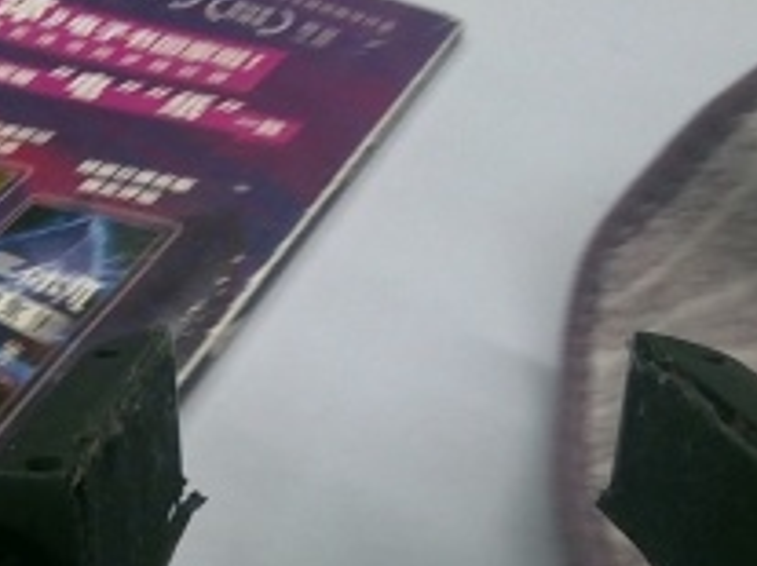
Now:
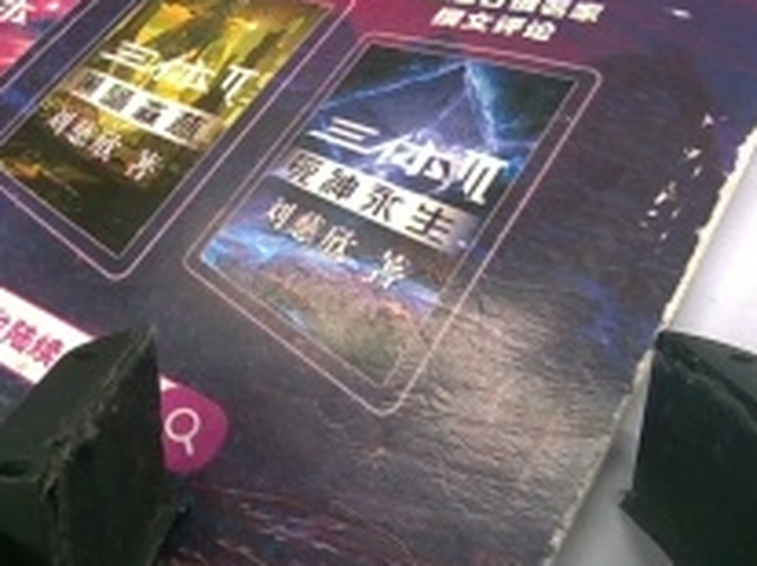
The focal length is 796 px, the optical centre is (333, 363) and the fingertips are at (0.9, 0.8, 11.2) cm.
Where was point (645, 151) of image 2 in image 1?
[192, 278]
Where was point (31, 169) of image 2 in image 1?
out of view
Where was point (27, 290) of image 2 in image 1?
out of view
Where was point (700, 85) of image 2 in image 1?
[240, 237]
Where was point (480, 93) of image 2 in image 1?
[98, 237]
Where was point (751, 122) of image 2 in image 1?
[264, 261]
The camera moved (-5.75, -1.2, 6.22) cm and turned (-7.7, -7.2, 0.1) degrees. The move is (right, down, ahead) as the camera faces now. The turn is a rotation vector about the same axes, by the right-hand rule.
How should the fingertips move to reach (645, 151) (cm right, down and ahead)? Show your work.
Match in image 1: (192, 278)
Lens distortion: small
With the camera's turn undone = (192, 278) rotated by (7.7, 7.2, -0.1) degrees = (291, 170)
Parallax in x = 291 - 645 = -354 px
Pixels from centre = 291 - 333 = -42 px
Depth = (focal length * move right - pixels from centre * move ahead) / parallax = (796 * (-5.75) - (-42) * 6.22) / (-354) = (-4577 - (-261.24)) / (-354) = -4315.76 / (-354) = 12.2 cm
Right of the camera = (x - centre x) * depth / focal length = (645 - 333) * 12.2 / 796 = 4.8 cm
Down from the camera = (y - centre y) * depth / focal length = (151 - 363) * 12.2 / 796 = -3.2 cm
From the fingertips = (right, down, depth) - fingertips = (4.8, -3.2, 12.2) - (0.9, 0.8, 11.2) = (3.9, -4.0, 1.0) cm
Between the fingers? no
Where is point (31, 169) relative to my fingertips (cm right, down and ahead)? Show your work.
Match in image 1: out of view, so can't triangulate
Depth by eye ≈ 13.5 cm
Right of the camera = (x - centre x) * depth / focal length = (31 - 333) * 13.5 / 796 = -5.1 cm
Down from the camera = (y - centre y) * depth / focal length = (169 - 363) * 13.5 / 796 = -3.3 cm
From the fingertips = (right, down, depth) - fingertips = (-5.1, -3.3, 13.5) - (0.9, 0.8, 11.2) = (-6.0, -4.1, 2.3) cm
Between the fingers? no
